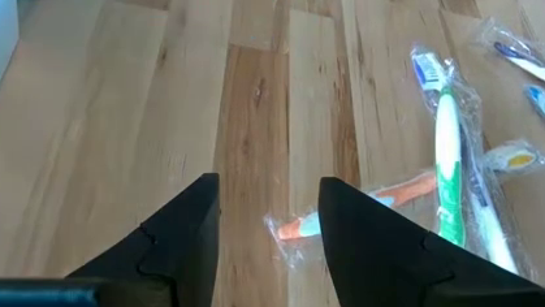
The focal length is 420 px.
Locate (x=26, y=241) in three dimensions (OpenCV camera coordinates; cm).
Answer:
(-11.7, 4.2, 19.1)

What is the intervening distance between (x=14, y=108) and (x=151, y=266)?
210 millimetres

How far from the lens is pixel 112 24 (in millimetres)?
274

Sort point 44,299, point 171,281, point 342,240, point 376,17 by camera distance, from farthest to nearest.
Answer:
point 376,17 → point 342,240 → point 171,281 → point 44,299

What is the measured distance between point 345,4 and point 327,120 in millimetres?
128

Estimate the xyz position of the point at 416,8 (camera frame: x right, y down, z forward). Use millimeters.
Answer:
(126, -128, 376)

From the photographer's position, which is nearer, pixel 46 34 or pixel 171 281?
pixel 171 281

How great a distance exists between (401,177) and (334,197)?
0.190m

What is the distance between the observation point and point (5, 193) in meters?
0.199

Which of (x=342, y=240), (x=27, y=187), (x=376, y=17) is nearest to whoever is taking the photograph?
(x=342, y=240)

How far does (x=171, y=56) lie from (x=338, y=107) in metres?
0.118

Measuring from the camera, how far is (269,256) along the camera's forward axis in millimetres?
222

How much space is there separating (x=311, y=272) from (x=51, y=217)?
134 mm

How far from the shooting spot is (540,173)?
30.7 centimetres

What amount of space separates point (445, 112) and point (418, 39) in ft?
0.321

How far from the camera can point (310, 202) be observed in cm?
24.5

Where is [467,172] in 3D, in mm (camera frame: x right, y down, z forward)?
(117, 11, 266)

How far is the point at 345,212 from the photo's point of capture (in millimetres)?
89

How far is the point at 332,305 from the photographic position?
0.219 m

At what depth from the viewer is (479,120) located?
12.51 inches

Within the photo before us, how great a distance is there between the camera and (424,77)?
316 millimetres

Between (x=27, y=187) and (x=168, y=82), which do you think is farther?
(x=168, y=82)
